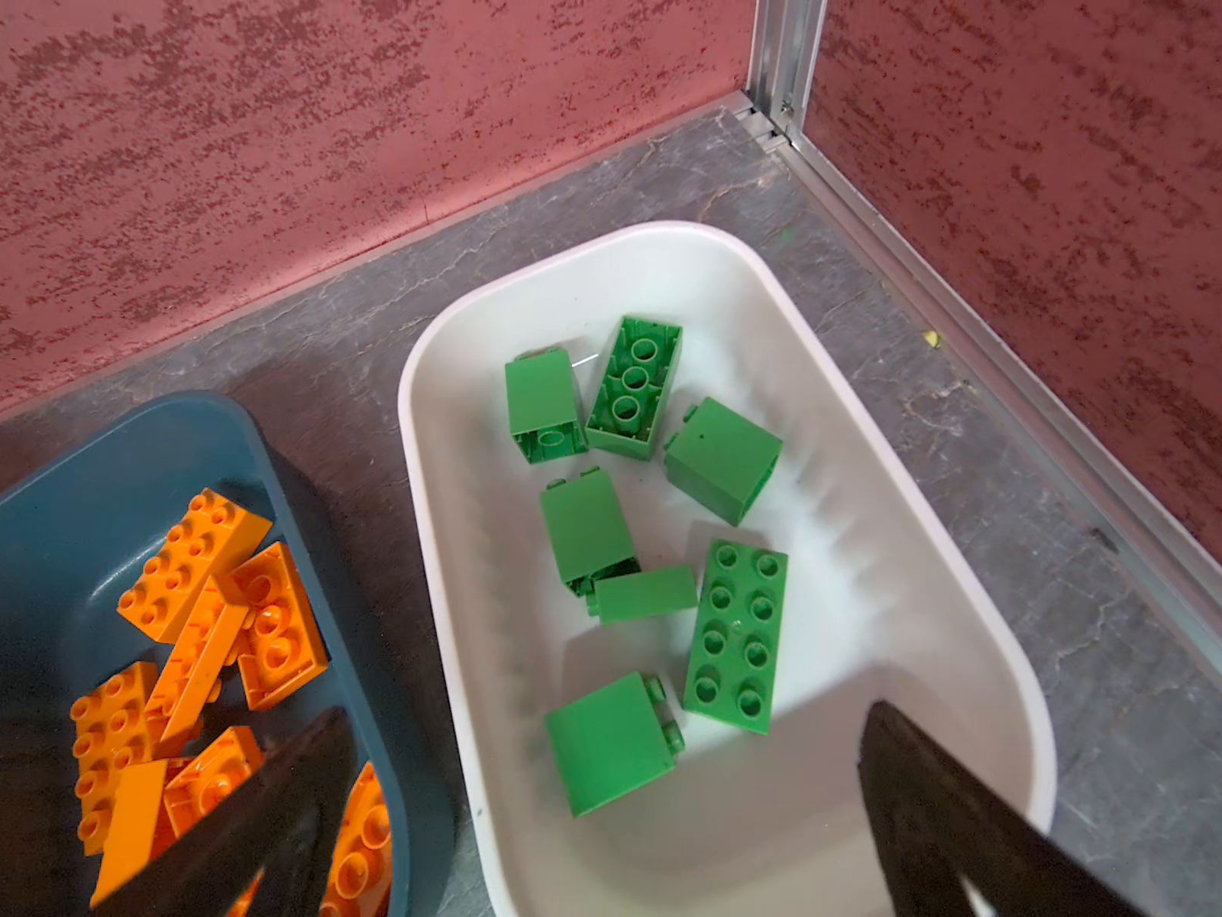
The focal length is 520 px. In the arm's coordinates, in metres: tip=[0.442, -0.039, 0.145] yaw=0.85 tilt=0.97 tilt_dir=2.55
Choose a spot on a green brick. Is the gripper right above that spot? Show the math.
Green brick: at (615, 750)
Going straight down, the gripper lands at: (646, 739)
Error right in the picture ≈ -0.011 m
Error up in the picture ≈ -0.003 m
Picture right, in the arm's axes = (cos(yaw), sin(yaw)) = (cos(0.85), sin(0.85)) = (0.660, 0.751)
Picture up, in the arm's axes = (-sin(yaw), cos(yaw)) = (-0.751, 0.660)
Move = error right × picture right + error up × picture up = -0.011 × (0.660, 0.751) + (-0.003) × (-0.751, 0.660) = (-0.005, -0.010) m
New position = tip + move = (0.442, -0.039) + (-0.005, -0.010) = (0.437, -0.049) m
Length of the move = √((-0.005)² + (-0.010)²) = 0.011 m
Lined up (within 0.02 m)? 0.011 < 0.02, so yes
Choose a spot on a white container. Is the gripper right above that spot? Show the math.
White container: at (748, 835)
Going straight down, the gripper lands at: (646, 739)
Error right in the picture ≈ 0.033 m
Error up in the picture ≈ -0.030 m
Picture right, in the arm's axes = (cos(yaw), sin(yaw)) = (cos(0.85), sin(0.85)) = (0.660, 0.751)
Picture up, in the arm's axes = (-sin(yaw), cos(yaw)) = (-0.751, 0.660)
Move = error right × picture right + error up × picture up = 0.033 × (0.660, 0.751) + (-0.030) × (-0.751, 0.660) = (0.044, 0.005) m
New position = tip + move = (0.442, -0.039) + (0.044, 0.005) = (0.486, -0.034) m
Length of the move = √(0.044² + 0.005²) = 0.044 m
Lined up (within 0.02 m)? 0.044 ≥ 0.02, so no
